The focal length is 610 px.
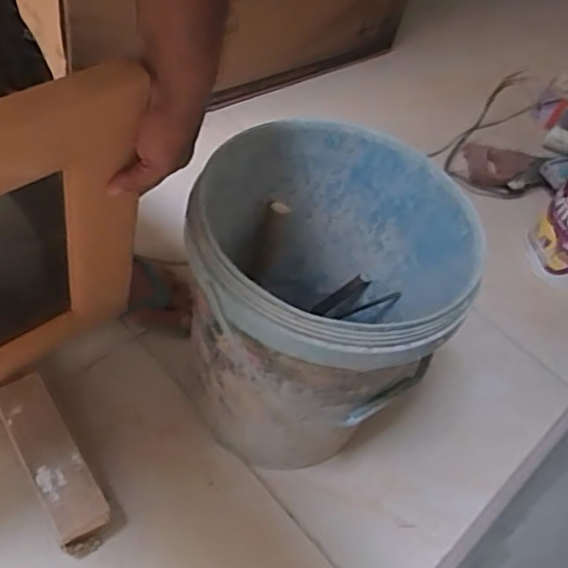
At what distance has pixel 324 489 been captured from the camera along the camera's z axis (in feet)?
2.826

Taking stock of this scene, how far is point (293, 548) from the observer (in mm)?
780

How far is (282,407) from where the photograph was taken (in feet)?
2.295

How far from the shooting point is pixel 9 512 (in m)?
0.731

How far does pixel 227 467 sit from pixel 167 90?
531mm

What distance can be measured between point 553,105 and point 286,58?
0.652 m

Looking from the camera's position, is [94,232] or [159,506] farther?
[159,506]

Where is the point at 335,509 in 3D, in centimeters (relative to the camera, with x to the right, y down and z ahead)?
(6.3, 29.7, 84.5)

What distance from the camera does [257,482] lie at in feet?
2.723

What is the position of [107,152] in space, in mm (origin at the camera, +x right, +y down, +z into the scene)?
(-156, -116, 520)

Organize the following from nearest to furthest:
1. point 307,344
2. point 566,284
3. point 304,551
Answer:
point 307,344 → point 304,551 → point 566,284

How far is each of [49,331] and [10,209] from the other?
209 millimetres

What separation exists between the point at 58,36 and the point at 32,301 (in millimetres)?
455

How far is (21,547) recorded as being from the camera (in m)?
0.713

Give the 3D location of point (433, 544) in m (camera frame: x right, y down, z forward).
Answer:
(0.186, 0.330, 0.832)

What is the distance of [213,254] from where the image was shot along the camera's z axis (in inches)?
23.19

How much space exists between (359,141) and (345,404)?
313 millimetres

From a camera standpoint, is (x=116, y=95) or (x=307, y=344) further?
(x=307, y=344)

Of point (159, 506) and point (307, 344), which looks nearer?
point (307, 344)

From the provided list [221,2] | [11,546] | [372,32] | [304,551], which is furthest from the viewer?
[372,32]

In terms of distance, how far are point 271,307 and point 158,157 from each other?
0.553 ft

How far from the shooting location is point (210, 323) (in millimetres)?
682

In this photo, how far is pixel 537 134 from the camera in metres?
1.518
